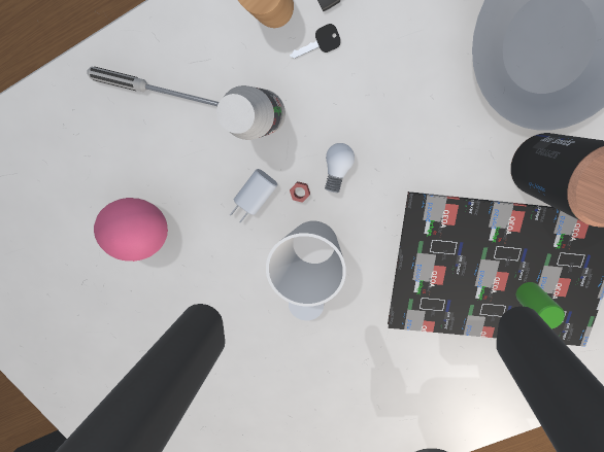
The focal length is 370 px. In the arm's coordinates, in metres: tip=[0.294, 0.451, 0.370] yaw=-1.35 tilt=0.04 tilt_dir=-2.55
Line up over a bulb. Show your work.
Bulb: pixel (338, 165)
Where the gripper would land: (356, 175)
Error right in the picture ≈ -0.019 m
Error up in the picture ≈ 0.016 m
Picture right, in the arm's axes = (cos(yaw), sin(yaw)) = (cos(-1.35), sin(-1.35)) = (0.219, -0.976)
Picture up, in the arm's axes = (-sin(yaw), cos(yaw)) = (0.976, 0.219)
Move = error right × picture right + error up × picture up = -0.019 × (0.219, -0.976) + 0.016 × (0.976, 0.219) = (0.011, 0.022) m
Goal = tip + move = (0.294, 0.451) + (0.011, 0.022) = (0.305, 0.473) m
Distance to move = √(0.011² + 0.022²) = 0.025 m
Already lined up (within 0.02 m)? 0.025 ≥ 0.02, so no
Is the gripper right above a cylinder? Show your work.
Cylinder: pixel (267, 3)
Where the gripper would land: (356, 175)
Error right in the picture ≈ -0.074 m
Error up in the picture ≈ 0.151 m
Picture right, in the arm's axes = (cos(yaw), sin(yaw)) = (cos(-1.35), sin(-1.35)) = (0.219, -0.976)
Picture up, in the arm's axes = (-sin(yaw), cos(yaw)) = (0.976, 0.219)
Move = error right × picture right + error up × picture up = -0.074 × (0.219, -0.976) + 0.151 × (0.976, 0.219) = (0.131, 0.105) m
Goal = tip + move = (0.294, 0.451) + (0.131, 0.105) = (0.425, 0.556) m
Distance to move = √(0.131² + 0.105²) = 0.168 m
Lined up (within 0.02 m)? 0.168 ≥ 0.02, so no
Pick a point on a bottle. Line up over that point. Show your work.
Bottle: pixel (250, 112)
Where the gripper would land: (356, 175)
Error right in the picture ≈ -0.084 m
Error up in the picture ≈ 0.067 m
Picture right, in the arm's axes = (cos(yaw), sin(yaw)) = (cos(-1.35), sin(-1.35)) = (0.219, -0.976)
Picture up, in the arm's axes = (-sin(yaw), cos(yaw)) = (0.976, 0.219)
Move = error right × picture right + error up × picture up = -0.084 × (0.219, -0.976) + 0.067 × (0.976, 0.219) = (0.047, 0.097) m
Goal = tip + move = (0.294, 0.451) + (0.047, 0.097) = (0.341, 0.548) m
Distance to move = √(0.047² + 0.097²) = 0.108 m
Already lined up (within 0.02 m)? 0.108 ≥ 0.02, so no
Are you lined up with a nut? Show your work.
Nut: pixel (297, 197)
Where the gripper would land: (356, 175)
Error right in the picture ≈ -0.065 m
Error up in the picture ≈ -0.022 m
Picture right, in the arm's axes = (cos(yaw), sin(yaw)) = (cos(-1.35), sin(-1.35)) = (0.219, -0.976)
Picture up, in the arm's axes = (-sin(yaw), cos(yaw)) = (0.976, 0.219)
Move = error right × picture right + error up × picture up = -0.065 × (0.219, -0.976) + (-0.022) × (0.976, 0.219) = (-0.036, 0.059) m
Goal = tip + move = (0.294, 0.451) + (-0.036, 0.059) = (0.258, 0.510) m
Distance to move = √((-0.036)² + 0.059²) = 0.069 m
Lined up (within 0.02 m)? 0.069 ≥ 0.02, so no
